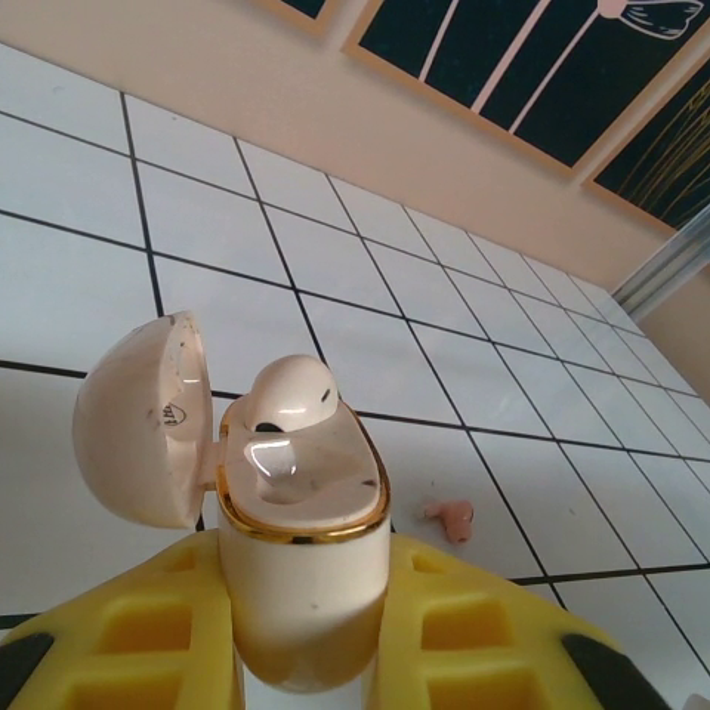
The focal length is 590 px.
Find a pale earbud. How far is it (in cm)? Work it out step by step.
Pixel: (295, 392)
Endpoints: (249, 393), (337, 393)
Apparent size = 337 − 249 = 88 px
Physical size ≈ 1.5 cm
Depth = focal length × physical size ÷ apparent size = 590 × 1.5 ÷ 88 = 10.1 cm
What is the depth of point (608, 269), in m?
0.801
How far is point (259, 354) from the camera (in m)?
0.318
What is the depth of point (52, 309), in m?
0.263
